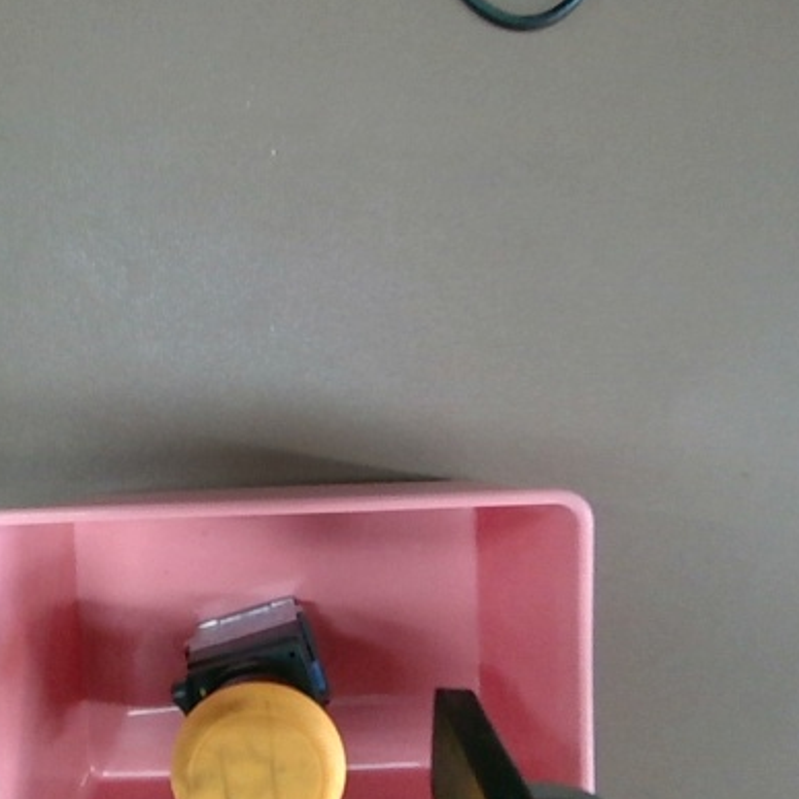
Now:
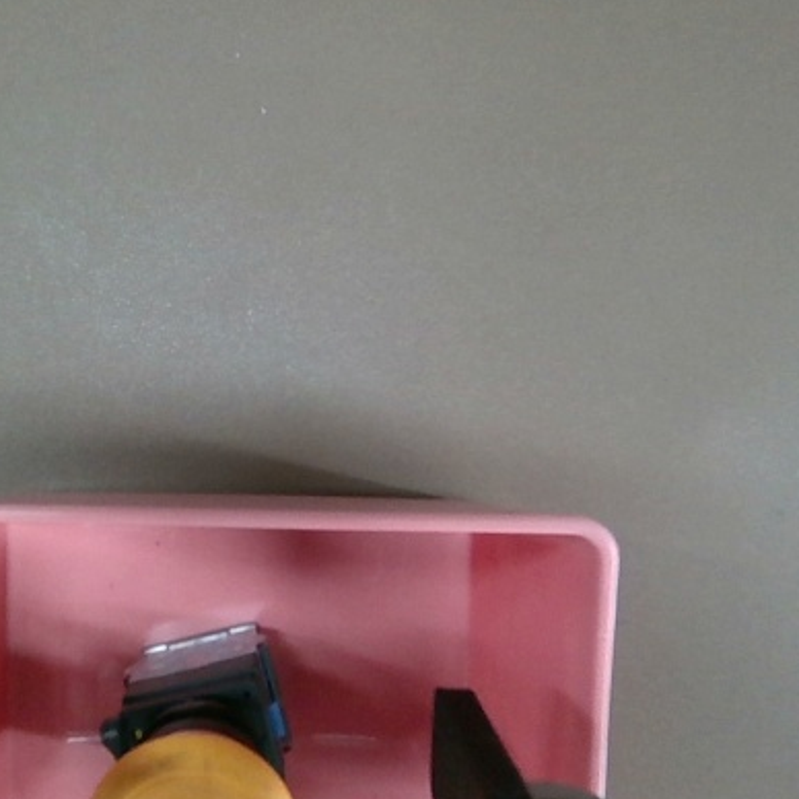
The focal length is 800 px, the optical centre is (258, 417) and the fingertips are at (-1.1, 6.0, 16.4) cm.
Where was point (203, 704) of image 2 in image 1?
[256, 664]
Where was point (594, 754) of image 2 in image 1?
[582, 696]
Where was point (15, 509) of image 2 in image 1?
[81, 510]
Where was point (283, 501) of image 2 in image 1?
[309, 490]
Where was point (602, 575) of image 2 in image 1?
[581, 538]
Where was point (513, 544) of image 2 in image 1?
[509, 515]
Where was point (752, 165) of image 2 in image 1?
[704, 174]
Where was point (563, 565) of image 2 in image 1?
[549, 531]
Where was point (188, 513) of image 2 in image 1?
[228, 505]
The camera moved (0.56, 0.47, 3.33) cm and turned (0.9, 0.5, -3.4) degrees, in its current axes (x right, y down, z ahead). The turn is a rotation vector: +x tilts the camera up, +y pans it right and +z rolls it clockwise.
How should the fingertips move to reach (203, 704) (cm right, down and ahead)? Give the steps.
In image 1: (256, 664)
Lens distortion: small
Without the rotation = (256, 664) rotated by (-0.9, -0.5, 3.4) degrees = (234, 677)
Parallax in x = 234 - 203 = 31 px
Pixels from centre = 234 - 258 = -24 px
Depth = (focal length × move right - pixels from centre × move ahead) / parallax = (800 × 0.56 - (-24) × 3.33) / 31 = (448 - (-79.92)) / 31 = 527.92 / 31 = 17.0 cm
Right of the camera = (x - centre x) × depth / focal length = (203 - 258) × 17.0 / 800 = -1.2 cm
Down from the camera = (y - centre y) × depth / focal length = (704 - 417) × 17.0 / 800 = 6.1 cm
Offset = (right, down, depth) - fingertips = (-1.2, 6.1, 17.0) - (-1.1, 6.0, 16.4) = (-0.1, 0.1, 0.6) cm
Between the fingers? maybe
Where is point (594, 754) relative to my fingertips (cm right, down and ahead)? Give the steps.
In image 1: (582, 696)
Lens distortion: small
Without the rotation = (582, 696) rotated by (-0.9, -0.5, 3.4) degrees = (558, 728)
Parallax in x = 558 - 594 = -36 px
Pixels from centre = 558 - 258 = 300 px
Depth = (focal length × move right - pixels from centre × move ahead) / parallax = (800 × 0.56 - 300 × 3.33) / (-36) = (448 - 999) / (-36) = -551 / (-36) = 15.3 cm
Right of the camera = (x - centre x) × depth / focal length = (594 - 258) × 15.3 / 800 = 6.4 cm
Down from the camera = (y - centre y) × depth / focal length = (754 - 417) × 15.3 / 800 = 6.4 cm
Offset = (right, down, depth) - fingertips = (6.4, 6.4, 15.3) - (-1.1, 6.0, 16.4) = (7.5, 0.4, -1.1) cm
Between the fingers? no
